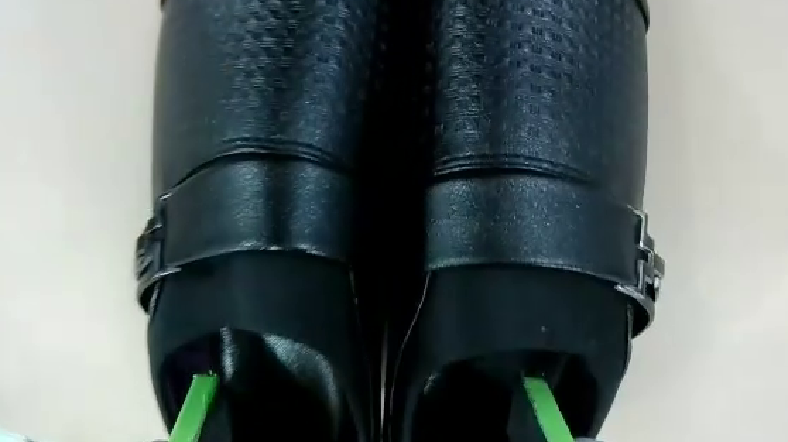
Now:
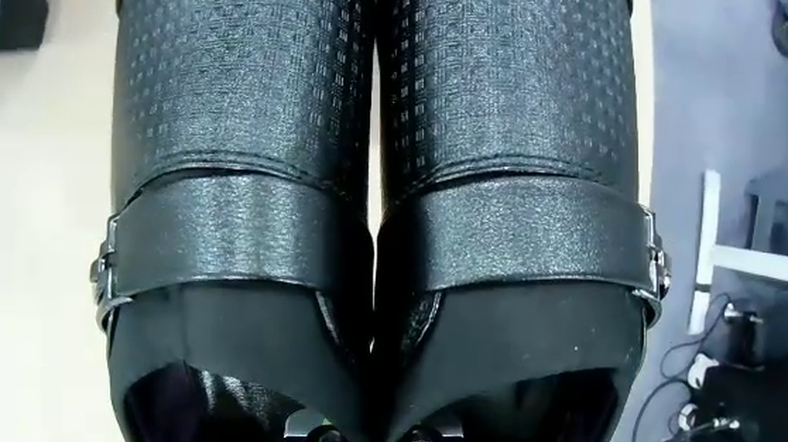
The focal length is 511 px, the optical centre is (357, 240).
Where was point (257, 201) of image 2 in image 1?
moved
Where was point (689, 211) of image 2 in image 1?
out of view
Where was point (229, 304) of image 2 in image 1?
moved
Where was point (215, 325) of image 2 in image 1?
moved
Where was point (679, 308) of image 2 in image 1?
out of view
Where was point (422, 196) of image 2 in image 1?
on the gripper
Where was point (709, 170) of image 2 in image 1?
out of view
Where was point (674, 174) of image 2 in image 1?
out of view
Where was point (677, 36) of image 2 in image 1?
out of view
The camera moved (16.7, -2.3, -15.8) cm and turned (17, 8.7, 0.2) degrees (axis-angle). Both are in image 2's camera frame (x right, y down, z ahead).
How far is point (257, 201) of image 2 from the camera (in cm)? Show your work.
In image 1: it moved, so can't triangulate
Estimated depth ≈ 9.9 cm
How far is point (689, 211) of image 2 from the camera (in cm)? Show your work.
In image 1: out of view, so can't triangulate
Estimated depth ≈ 121.2 cm
